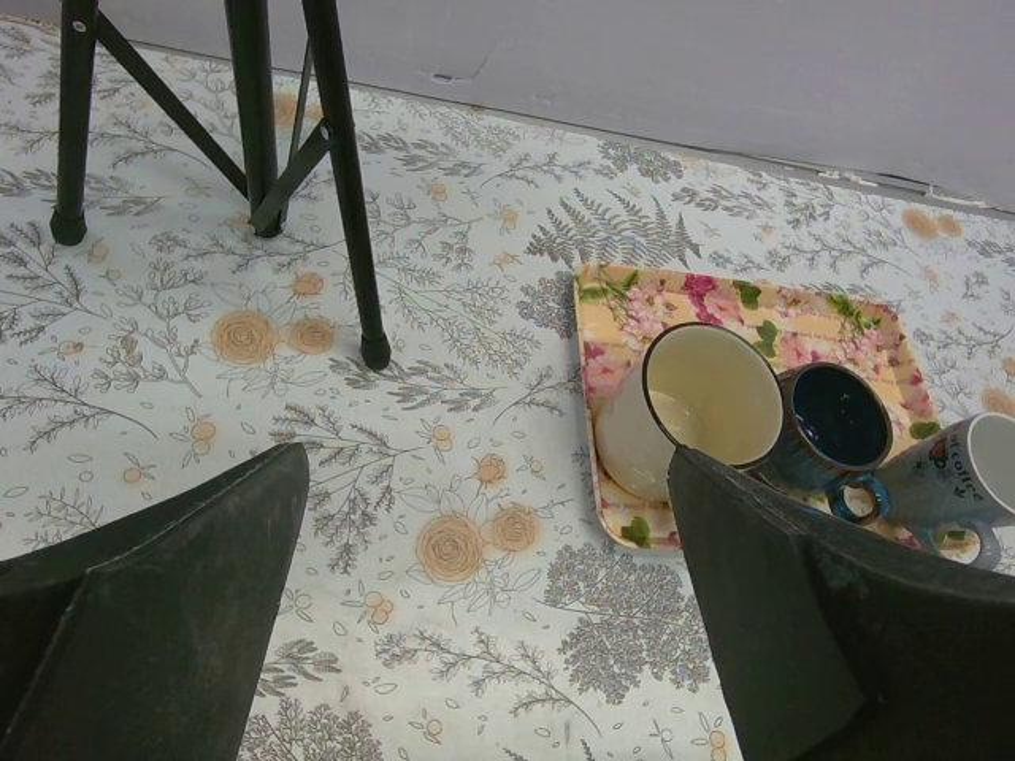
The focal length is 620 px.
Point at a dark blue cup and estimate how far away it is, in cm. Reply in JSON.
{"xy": [836, 427], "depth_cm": 42.9}
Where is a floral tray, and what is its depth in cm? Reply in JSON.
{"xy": [625, 305], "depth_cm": 47.1}
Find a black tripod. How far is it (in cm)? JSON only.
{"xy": [270, 210], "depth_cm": 36.7}
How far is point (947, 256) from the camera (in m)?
0.606
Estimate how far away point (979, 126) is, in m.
0.603
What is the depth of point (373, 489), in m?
0.367
